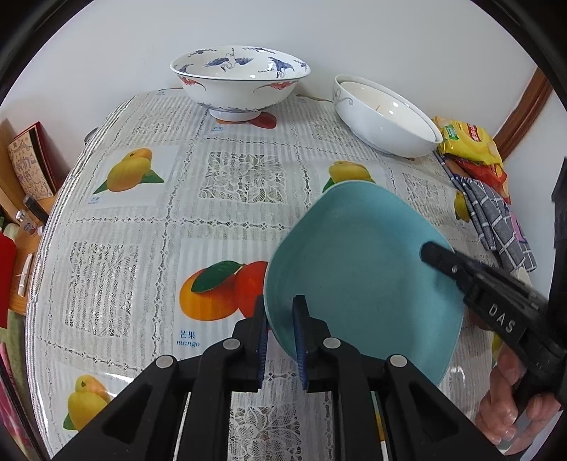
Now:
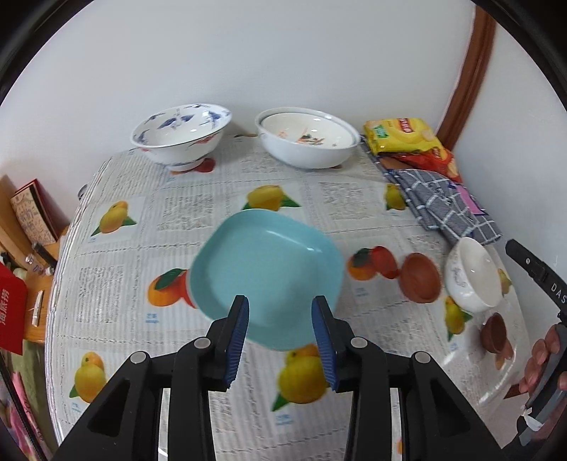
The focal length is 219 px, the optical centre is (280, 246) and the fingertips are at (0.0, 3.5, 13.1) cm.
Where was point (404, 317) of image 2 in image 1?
[468, 343]
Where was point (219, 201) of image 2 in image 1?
[290, 170]
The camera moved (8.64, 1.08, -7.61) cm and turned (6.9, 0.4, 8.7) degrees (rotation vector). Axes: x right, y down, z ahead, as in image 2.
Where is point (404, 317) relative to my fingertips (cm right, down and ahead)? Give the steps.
Same point in image 1: (468, 343)
Lens distortion: too large to triangulate
Depth ≈ 23.4 cm
Right of the camera ≈ 15.8 cm
Down from the camera ≈ 9.0 cm
Offset = (right, down, depth) − fingertips = (15.8, 9.0, 23.4) − (0.0, 3.5, 13.1) = (15.8, 5.5, 10.3) cm
Would the fingertips close on that exact spot? no
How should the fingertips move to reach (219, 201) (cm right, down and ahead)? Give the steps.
Same point in image 1: (290, 170)
Lens distortion: small
Corrected for the turn = (290, 170) rotated by (-6.9, -0.4, -8.7) degrees = (279, 198)
Parallax in x = 279 − 219 = 60 px
Pixels from centre = 279 − 280 = -1 px
Depth = (focal length × move right − pixels from centre × move ahead) ÷ parallax = (219 × 8.64 − (-1) × (-7.61)) ÷ 60 = (1892.16 − 7.61) ÷ 60 = 1884.55 ÷ 60 = 31.4 cm
Right of the camera ≈ -9.0 cm
Down from the camera ≈ -6.7 cm
Offset = (right, down, depth) − fingertips = (-9.0, -6.7, 31.4) − (0.0, 3.5, 13.1) = (-9.0, -10.2, 18.3) cm
Would the fingertips close on that exact spot? no
